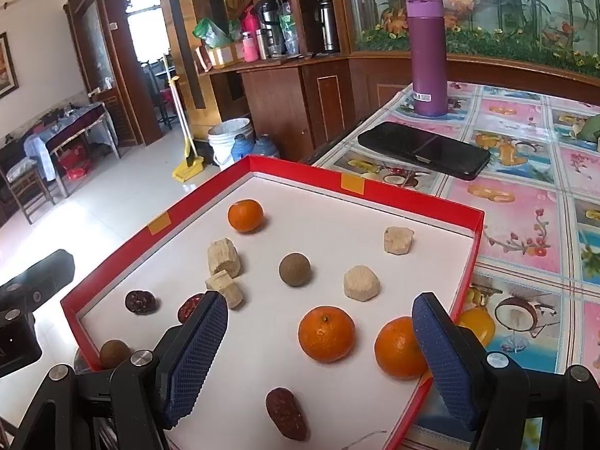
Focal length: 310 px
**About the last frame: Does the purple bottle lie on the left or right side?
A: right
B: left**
A

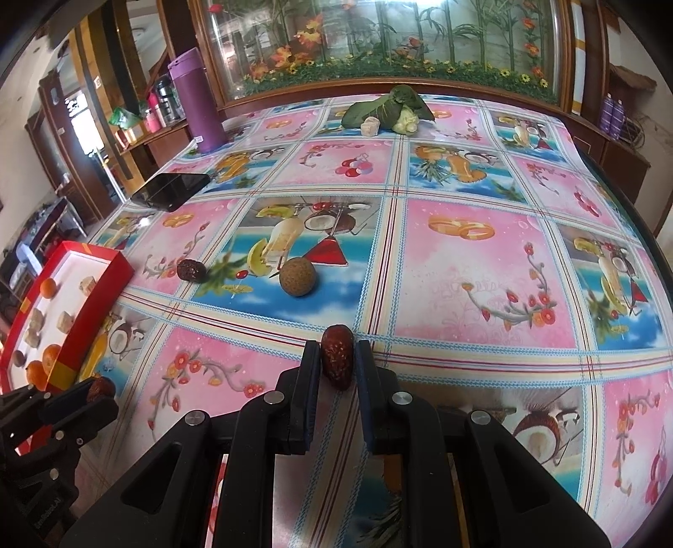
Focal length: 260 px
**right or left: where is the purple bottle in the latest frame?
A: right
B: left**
B

